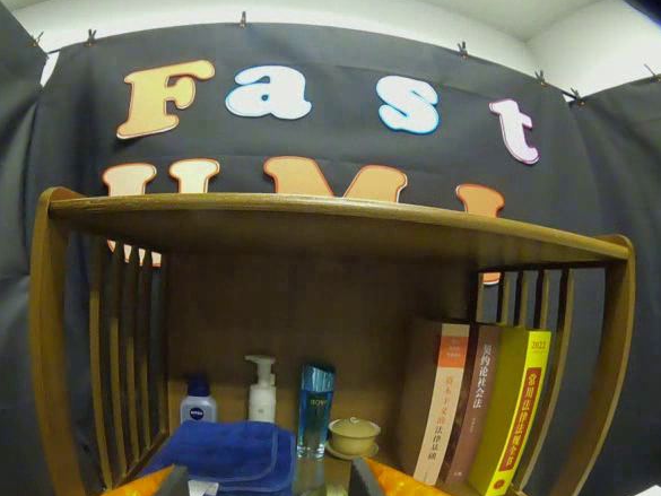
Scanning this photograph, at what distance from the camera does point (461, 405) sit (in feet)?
1.478

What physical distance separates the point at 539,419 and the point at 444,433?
13.8cm

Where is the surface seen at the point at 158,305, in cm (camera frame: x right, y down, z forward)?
(-27.5, 9.9, 54.2)

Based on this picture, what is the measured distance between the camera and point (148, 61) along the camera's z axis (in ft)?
2.992

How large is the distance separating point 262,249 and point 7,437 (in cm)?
87.3

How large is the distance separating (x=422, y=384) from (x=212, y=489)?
33.3 centimetres

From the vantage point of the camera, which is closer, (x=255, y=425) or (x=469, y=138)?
(x=255, y=425)

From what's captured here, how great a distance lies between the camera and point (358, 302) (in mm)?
618

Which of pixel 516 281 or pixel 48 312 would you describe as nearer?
pixel 48 312

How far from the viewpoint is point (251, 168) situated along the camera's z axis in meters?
0.891

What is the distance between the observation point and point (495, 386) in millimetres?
442

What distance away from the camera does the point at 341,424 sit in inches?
20.77

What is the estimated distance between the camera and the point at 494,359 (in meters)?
0.456

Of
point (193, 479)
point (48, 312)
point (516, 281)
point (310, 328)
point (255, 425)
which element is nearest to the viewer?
point (48, 312)

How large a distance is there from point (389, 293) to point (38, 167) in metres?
0.976

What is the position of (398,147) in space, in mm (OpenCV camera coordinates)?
(187, -312, 949)

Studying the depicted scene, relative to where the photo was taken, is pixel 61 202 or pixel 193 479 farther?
pixel 193 479

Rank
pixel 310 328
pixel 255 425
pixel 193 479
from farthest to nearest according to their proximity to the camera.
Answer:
pixel 310 328 > pixel 255 425 > pixel 193 479

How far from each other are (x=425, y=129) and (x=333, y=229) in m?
0.774

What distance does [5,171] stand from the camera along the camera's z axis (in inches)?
27.67

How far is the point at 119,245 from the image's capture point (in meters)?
0.390

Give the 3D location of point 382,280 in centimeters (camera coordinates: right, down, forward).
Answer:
(9.0, 6.2, 63.0)

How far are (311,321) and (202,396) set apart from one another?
22.9cm
